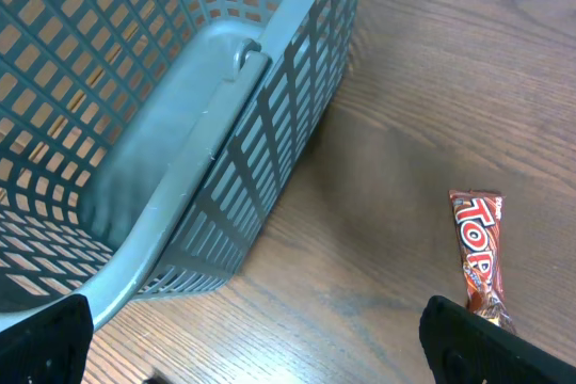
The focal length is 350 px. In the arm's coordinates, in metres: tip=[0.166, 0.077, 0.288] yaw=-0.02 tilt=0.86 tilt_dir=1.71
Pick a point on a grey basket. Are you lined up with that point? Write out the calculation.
Grey basket: pixel (114, 115)
Going straight down, the gripper lands at: (302, 330)
Error right in the image: about -0.225 m
Error up in the image: about 0.253 m
Image right, in the arm's axes = (cos(yaw), sin(yaw)) = (cos(-0.02), sin(-0.02)) = (1.000, -0.020)
Image up, in the arm's axes = (-sin(yaw), cos(yaw)) = (0.020, 1.000)
Move = error right * image right + error up * image up = -0.225 * (1.000, -0.020) + 0.253 * (0.020, 1.000) = (-0.220, 0.258) m
Goal = tip + move = (0.166, 0.077) + (-0.220, 0.258) = (-0.054, 0.335) m
Length of the move = sqrt((-0.220)^2 + 0.258^2) = 0.339 m
Lined up (within 0.02 m)? 0.339 >= 0.02, so no
